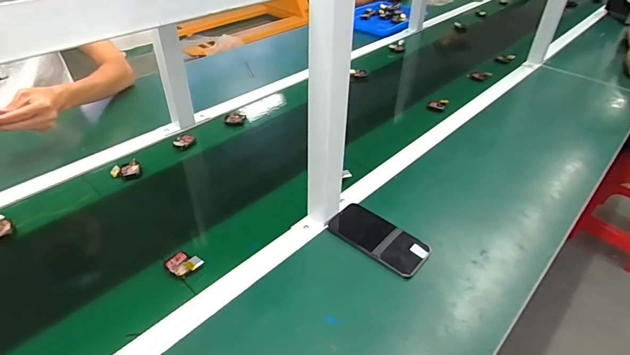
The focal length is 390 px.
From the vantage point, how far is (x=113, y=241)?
3.802 ft

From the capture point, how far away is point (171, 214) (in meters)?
1.228

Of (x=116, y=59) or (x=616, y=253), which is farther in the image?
(x=616, y=253)

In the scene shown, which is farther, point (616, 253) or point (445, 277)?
point (616, 253)

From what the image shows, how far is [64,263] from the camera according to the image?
111.0cm

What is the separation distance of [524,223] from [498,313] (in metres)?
0.200

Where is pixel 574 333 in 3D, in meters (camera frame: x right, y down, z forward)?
(0.798, 0.480, 1.208)

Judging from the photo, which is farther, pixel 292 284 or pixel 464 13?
pixel 464 13

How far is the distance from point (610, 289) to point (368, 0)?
1341 mm

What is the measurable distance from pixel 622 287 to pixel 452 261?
109.0 centimetres

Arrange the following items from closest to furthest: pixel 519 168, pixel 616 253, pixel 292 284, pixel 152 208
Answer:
pixel 292 284, pixel 519 168, pixel 152 208, pixel 616 253

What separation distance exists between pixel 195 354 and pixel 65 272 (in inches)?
32.87

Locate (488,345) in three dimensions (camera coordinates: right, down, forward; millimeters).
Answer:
(217, 210, 491)

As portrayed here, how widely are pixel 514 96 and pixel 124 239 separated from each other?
1185 millimetres

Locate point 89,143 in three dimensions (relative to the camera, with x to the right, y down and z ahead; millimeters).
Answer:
(-534, -81, 928)

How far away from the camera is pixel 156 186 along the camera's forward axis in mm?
1202

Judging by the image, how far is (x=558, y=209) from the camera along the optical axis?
686 mm

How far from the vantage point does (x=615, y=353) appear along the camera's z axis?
1.177m

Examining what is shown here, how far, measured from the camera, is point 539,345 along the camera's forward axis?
116.6cm

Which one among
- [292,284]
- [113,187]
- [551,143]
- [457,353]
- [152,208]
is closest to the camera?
[457,353]

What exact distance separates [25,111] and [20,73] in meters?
0.300

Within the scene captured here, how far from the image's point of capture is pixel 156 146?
78.6 centimetres

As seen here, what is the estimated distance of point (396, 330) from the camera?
509 millimetres
